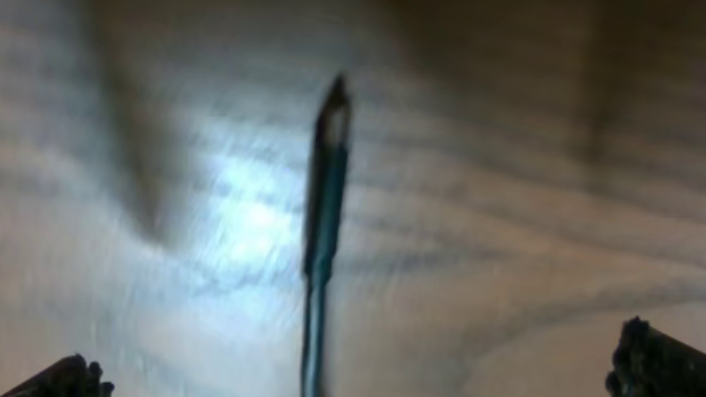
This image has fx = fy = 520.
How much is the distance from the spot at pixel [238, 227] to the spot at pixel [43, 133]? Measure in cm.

Around 4.4 cm.

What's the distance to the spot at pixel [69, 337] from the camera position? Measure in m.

Around 0.128 m.

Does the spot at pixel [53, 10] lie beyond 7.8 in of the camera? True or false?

False.

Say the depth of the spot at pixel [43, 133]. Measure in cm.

Around 10.2 cm.

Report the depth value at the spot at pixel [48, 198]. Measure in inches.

Around 4.3 in.

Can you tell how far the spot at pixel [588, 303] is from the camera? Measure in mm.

Around 136 mm.

